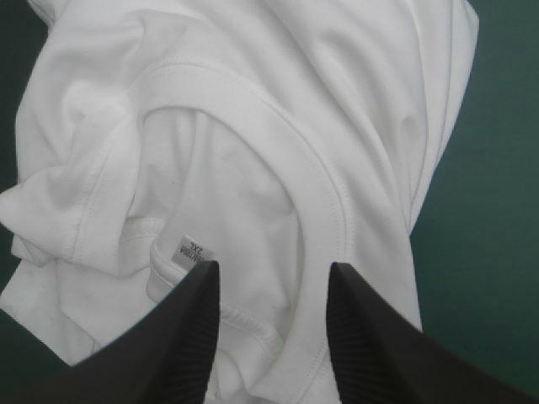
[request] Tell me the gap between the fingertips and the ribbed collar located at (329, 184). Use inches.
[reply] About 2.6 inches
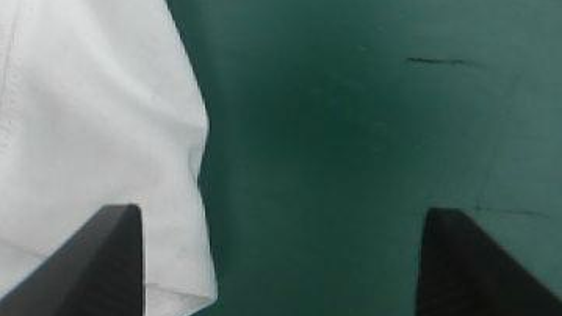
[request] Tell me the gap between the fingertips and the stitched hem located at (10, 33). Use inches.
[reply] About 4.6 inches
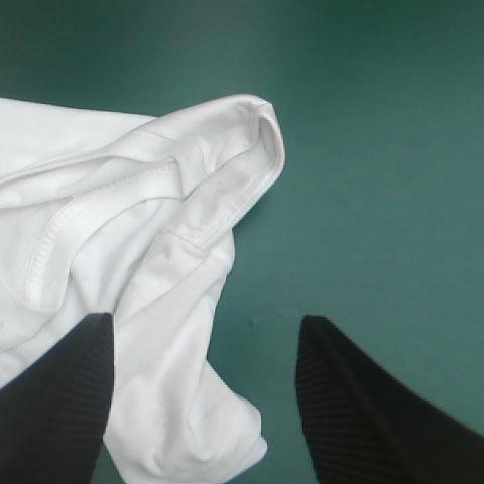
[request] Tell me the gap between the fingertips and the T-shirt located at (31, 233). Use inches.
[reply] About 9.6 inches
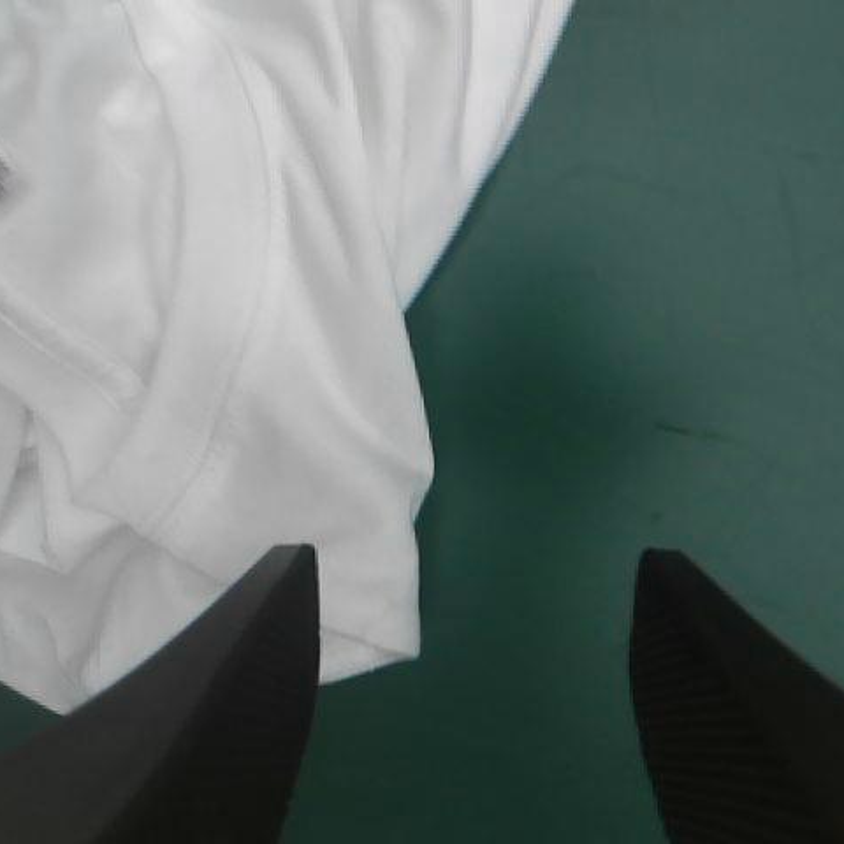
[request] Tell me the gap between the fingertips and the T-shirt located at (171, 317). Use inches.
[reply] About 4.8 inches
